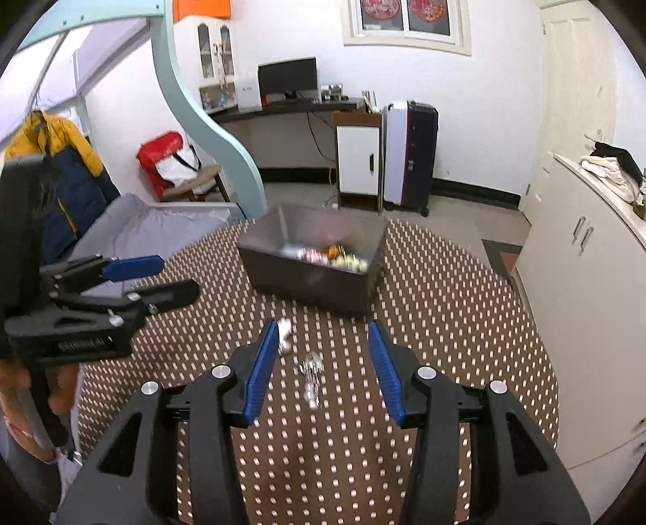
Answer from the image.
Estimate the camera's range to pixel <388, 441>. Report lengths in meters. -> 0.15
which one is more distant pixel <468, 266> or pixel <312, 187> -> pixel <312, 187>
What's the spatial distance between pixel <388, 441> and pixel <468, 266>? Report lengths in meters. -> 0.24
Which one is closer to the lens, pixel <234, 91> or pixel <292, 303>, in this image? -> pixel <292, 303>
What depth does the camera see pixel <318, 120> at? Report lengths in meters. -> 1.90
